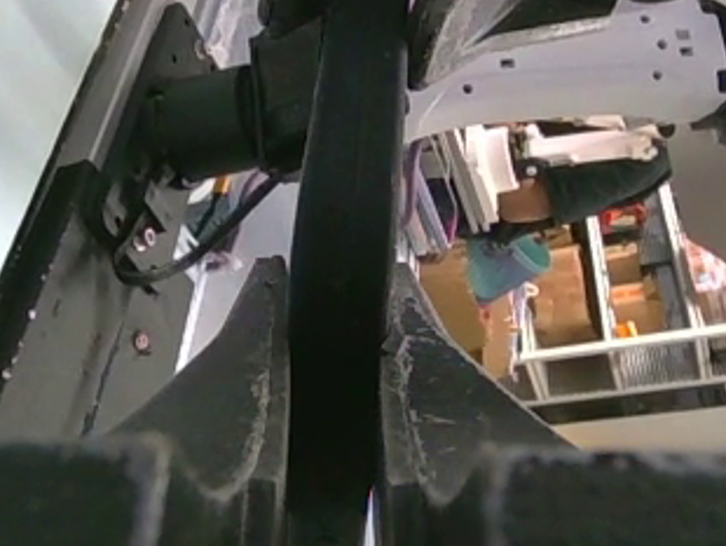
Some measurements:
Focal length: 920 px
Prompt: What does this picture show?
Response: Dark gripper parts fill the foreground, with a cluttered room behind them that includes a teal object, a metal rack and brown surfaces.

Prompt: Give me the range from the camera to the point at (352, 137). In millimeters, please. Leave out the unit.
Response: 116

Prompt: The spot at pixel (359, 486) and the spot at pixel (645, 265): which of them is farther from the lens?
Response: spot at pixel (645, 265)

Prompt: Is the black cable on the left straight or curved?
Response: The black cable is curved.

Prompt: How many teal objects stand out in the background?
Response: One teal object stands out.

